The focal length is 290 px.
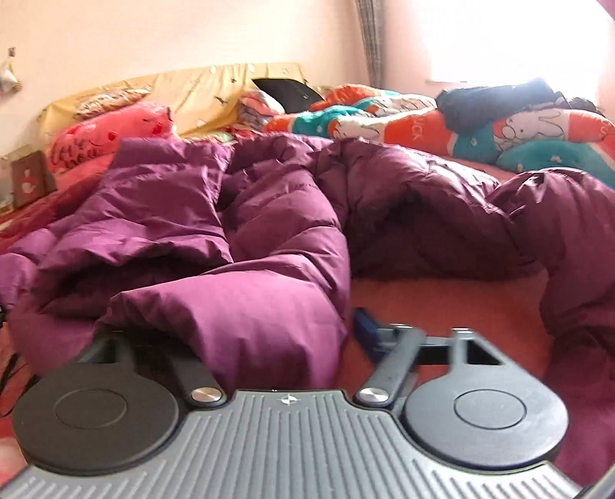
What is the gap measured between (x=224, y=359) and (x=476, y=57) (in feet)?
7.881

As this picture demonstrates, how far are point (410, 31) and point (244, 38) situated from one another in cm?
134.9

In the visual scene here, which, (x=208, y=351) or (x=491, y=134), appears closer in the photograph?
(x=208, y=351)

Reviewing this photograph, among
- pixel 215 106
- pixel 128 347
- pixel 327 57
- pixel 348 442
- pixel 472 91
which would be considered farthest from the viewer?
pixel 327 57

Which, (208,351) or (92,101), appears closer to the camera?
(208,351)

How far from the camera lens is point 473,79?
155.3cm

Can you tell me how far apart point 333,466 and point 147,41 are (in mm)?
1982

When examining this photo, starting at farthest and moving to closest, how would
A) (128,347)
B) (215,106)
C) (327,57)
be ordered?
(327,57)
(215,106)
(128,347)

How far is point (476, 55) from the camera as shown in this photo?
143.5cm

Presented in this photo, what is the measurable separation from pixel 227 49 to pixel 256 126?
2.314 feet

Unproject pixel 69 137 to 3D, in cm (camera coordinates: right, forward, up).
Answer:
(-94.8, 80.0, 46.9)

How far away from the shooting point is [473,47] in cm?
141.1

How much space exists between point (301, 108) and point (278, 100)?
0.144 metres

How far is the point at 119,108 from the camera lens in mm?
935

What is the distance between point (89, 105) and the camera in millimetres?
851

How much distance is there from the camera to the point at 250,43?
156.5cm

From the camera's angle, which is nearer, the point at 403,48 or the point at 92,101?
the point at 92,101

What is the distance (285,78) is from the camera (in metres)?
1.600

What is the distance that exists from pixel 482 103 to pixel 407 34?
73.01 inches

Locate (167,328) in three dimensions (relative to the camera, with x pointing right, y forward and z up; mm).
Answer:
(-41, 77, -23)

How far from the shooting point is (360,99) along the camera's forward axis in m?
1.082

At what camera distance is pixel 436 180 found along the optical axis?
176 mm

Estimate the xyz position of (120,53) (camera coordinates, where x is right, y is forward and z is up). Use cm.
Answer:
(-107.8, 111.3, 118.1)
